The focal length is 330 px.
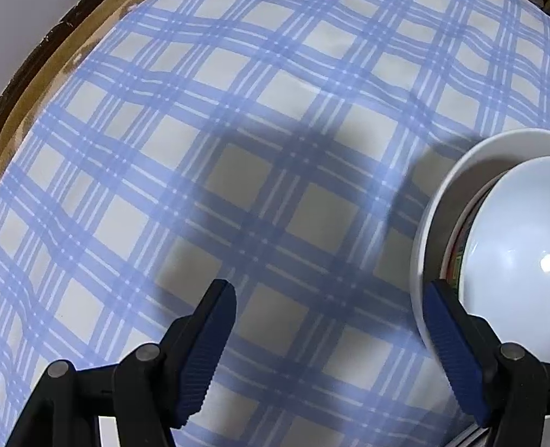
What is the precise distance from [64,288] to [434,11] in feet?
1.120

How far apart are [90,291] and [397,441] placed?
0.194 m

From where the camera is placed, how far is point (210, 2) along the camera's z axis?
0.225 m

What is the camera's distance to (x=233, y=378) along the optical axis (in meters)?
0.160

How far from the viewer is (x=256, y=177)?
0.181 metres

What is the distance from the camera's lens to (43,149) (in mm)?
210

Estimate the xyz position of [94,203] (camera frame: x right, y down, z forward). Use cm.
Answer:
(-11.4, -1.0, 18.9)

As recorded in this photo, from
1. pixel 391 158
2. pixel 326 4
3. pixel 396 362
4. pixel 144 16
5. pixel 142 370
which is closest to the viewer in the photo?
pixel 142 370

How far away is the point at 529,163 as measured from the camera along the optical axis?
0.350ft

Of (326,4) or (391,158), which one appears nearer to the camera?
(391,158)

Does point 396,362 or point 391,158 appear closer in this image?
point 396,362

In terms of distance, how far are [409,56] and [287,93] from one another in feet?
0.309

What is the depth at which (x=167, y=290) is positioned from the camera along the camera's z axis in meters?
0.173

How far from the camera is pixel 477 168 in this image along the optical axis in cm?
13.2

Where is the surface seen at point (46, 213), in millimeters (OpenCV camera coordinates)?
(-161, -3, 195)

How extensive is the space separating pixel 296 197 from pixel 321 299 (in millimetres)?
55

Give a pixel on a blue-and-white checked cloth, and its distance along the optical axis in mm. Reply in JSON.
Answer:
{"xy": [281, 89], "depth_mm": 192}

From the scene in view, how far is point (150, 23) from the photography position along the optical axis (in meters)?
0.231
